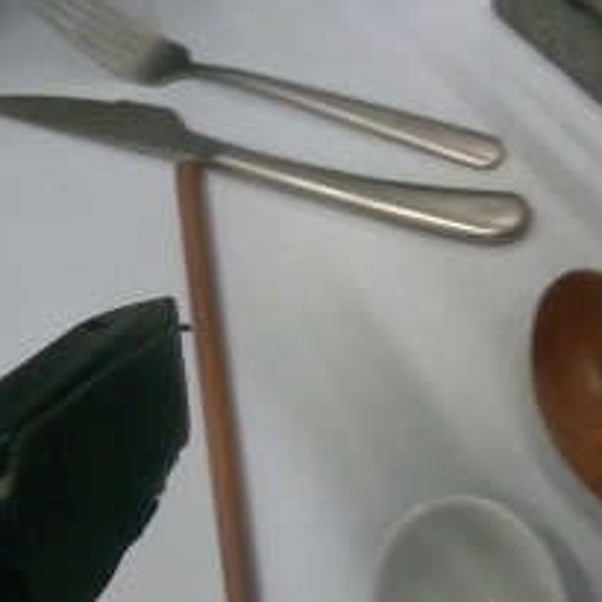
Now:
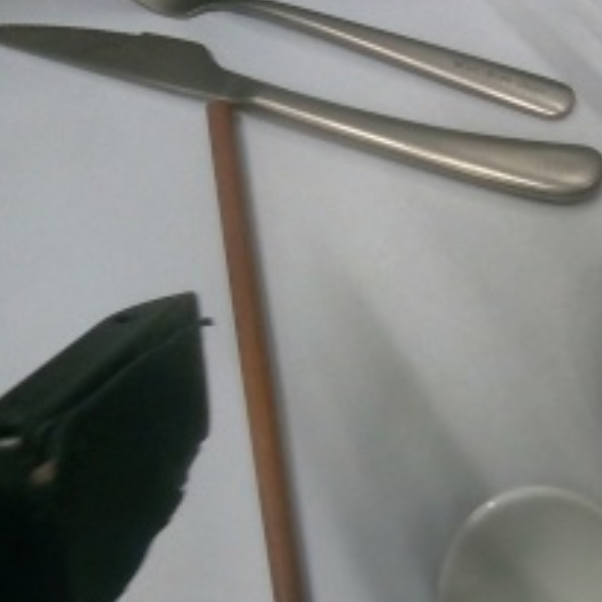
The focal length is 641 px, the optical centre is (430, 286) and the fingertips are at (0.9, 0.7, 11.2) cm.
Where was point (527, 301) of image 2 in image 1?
[459, 332]
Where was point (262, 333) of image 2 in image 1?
[221, 369]
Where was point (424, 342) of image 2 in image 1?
[367, 371]
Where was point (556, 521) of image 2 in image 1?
[476, 525]
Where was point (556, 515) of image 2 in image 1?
[476, 520]
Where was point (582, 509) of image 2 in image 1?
[498, 515]
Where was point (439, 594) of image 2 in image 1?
[373, 590]
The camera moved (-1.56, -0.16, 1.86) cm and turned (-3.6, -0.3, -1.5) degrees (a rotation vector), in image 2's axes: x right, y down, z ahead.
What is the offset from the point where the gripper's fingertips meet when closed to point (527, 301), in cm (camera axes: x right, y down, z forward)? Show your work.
Same point in image 1: (459, 332)
Lens distortion: small
Without the rotation = (459, 332) rotated by (3.6, 0.3, 1.5) degrees = (462, 292)
Shift in x = 462 - 527 = -65 px
Pixels from centre = 462 - 430 = 32 px
Depth = (focal length * move right - pixels from centre * move ahead) / shift = (641 * (-1.56) - 32 * 1.86) / (-65) = (-999.96 - 59.52) / (-65) = -1059.48 / (-65) = 16.3 cm
Right of the camera = (x - centre x) * depth / focal length = (527 - 430) * 16.3 / 641 = 2.5 cm
Down from the camera = (y - centre y) * depth / focal length = (301 - 286) * 16.3 / 641 = 0.4 cm
From the fingertips = (right, down, depth) - fingertips = (2.5, 0.4, 16.3) - (0.9, 0.7, 11.2) = (1.6, -0.3, 5.1) cm
If I closed now, would that point be between the fingertips? no
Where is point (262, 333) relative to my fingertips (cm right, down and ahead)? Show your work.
Same point in image 1: (221, 369)
Lens distortion: small
Without the rotation = (221, 369) rotated by (3.6, 0.3, 1.5) degrees = (224, 323)
Shift in x = 224 - 262 = -38 px
Pixels from centre = 224 - 430 = -206 px
Depth = (focal length * move right - pixels from centre * move ahead) / shift = (641 * (-1.56) - (-206) * 1.86) / (-38) = (-999.96 - (-383.16)) / (-38) = -616.8 / (-38) = 16.2 cm
Right of the camera = (x - centre x) * depth / focal length = (262 - 430) * 16.2 / 641 = -4.2 cm
Down from the camera = (y - centre y) * depth / focal length = (333 - 286) * 16.2 / 641 = 1.2 cm
From the fingertips = (right, down, depth) - fingertips = (-4.2, 1.2, 16.2) - (0.9, 0.7, 11.2) = (-5.1, 0.5, 5.0) cm
If I closed now, would that point be between the fingertips? no
